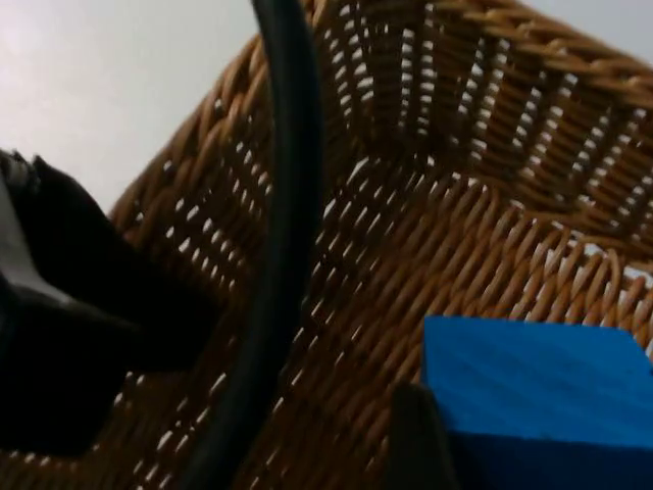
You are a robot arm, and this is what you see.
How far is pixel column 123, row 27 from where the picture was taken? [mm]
Approx. 389 millimeters
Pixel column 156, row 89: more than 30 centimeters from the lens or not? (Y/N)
Y
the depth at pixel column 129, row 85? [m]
Approx. 0.37 meters
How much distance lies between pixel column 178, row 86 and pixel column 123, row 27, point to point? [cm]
Approx. 6 centimeters
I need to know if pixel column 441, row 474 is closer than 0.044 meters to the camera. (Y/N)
N
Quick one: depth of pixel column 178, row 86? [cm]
Approx. 37 centimeters
